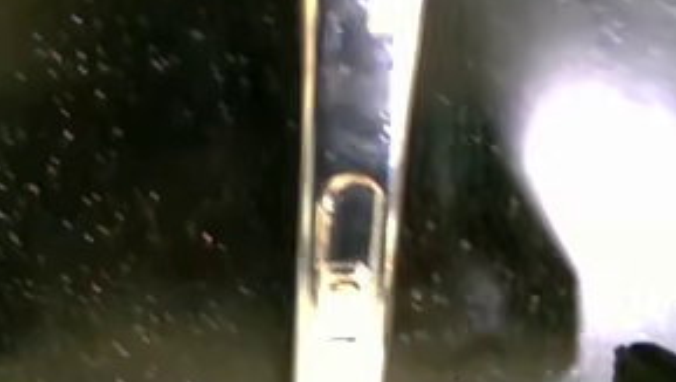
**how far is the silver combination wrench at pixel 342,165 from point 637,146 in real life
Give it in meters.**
Roughly 0.040 meters in a straight line.

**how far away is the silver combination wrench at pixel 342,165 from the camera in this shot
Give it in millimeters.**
Close to 98 millimeters.

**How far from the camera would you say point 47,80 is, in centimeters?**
I'd estimate 9.4 centimeters.

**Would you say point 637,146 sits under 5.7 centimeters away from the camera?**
no

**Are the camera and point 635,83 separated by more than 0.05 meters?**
yes

